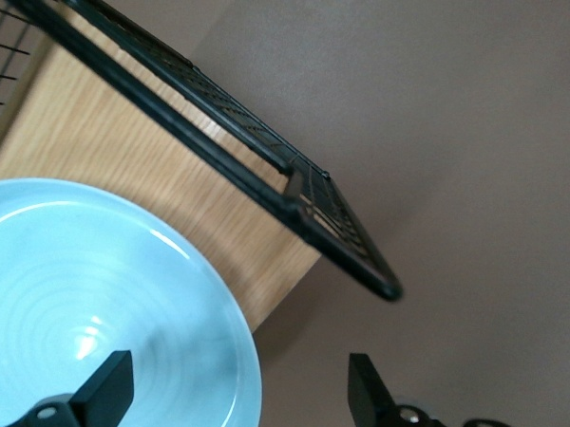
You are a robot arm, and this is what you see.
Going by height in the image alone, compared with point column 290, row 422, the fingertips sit higher.
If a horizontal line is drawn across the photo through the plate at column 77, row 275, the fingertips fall below it.
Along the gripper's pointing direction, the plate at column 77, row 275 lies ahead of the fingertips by 1.7cm.
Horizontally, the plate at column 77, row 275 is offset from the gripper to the left.
